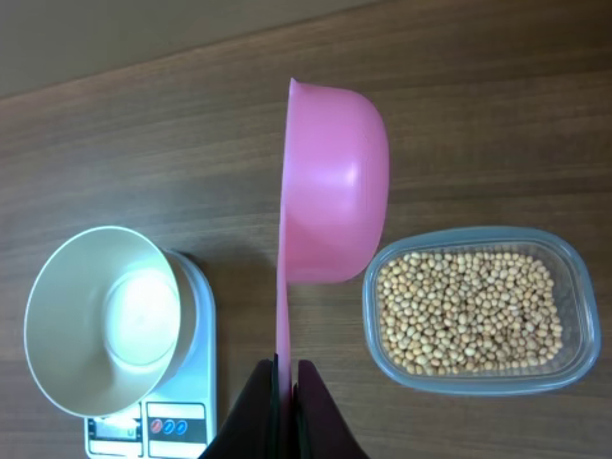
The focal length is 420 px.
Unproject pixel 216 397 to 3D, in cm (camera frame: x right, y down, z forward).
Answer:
(-9.2, 17.2, 41.8)

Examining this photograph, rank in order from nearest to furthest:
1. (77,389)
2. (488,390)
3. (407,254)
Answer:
1. (488,390)
2. (407,254)
3. (77,389)

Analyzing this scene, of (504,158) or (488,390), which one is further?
(504,158)

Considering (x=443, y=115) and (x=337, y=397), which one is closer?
(x=337, y=397)

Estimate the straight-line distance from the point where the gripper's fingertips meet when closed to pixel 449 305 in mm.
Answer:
266

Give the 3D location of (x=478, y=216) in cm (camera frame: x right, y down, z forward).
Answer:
(16.2, -1.3, 39.6)

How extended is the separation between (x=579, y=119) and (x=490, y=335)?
0.737ft

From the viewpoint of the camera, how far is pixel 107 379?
0.397 m

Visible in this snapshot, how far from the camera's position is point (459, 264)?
344mm

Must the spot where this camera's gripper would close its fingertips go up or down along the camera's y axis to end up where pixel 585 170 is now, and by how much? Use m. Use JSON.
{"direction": "up", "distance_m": 0.088}

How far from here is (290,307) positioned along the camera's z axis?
42.1 cm

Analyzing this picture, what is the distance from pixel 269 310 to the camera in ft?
1.395

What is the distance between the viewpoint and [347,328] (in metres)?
0.403

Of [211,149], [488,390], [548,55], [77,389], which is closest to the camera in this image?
[488,390]

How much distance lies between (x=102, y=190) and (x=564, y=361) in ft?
1.678

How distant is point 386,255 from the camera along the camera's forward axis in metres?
0.336

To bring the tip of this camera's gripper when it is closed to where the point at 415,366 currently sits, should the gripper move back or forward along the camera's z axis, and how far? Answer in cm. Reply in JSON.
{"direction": "forward", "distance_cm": 22.4}

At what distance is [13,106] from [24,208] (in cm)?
17.0

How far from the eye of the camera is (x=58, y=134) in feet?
1.814

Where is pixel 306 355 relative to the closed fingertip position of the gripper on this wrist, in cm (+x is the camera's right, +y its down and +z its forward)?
(0.5, 8.9, 31.2)

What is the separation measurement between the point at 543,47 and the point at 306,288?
1.100ft

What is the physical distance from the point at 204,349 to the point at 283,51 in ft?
1.148

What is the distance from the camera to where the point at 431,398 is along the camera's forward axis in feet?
1.222

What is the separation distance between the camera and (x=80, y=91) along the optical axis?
55.9 cm

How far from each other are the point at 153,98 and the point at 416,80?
0.324 metres

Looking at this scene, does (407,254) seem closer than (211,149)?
Yes

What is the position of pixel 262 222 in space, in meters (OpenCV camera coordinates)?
(-0.048, -0.008, 0.449)
